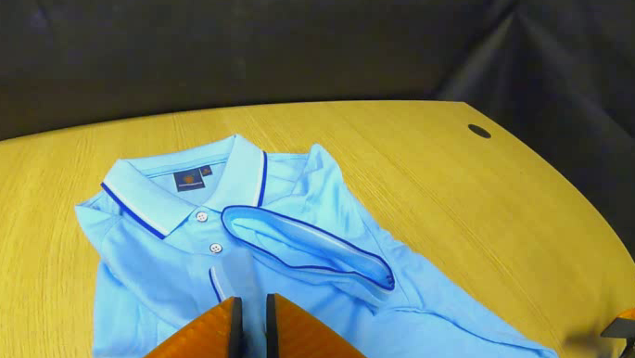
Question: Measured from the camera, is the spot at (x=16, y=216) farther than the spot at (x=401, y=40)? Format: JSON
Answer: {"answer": false}

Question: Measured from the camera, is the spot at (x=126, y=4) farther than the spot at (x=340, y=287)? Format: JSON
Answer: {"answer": true}

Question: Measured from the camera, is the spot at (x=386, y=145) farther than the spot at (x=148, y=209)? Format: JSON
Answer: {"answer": true}

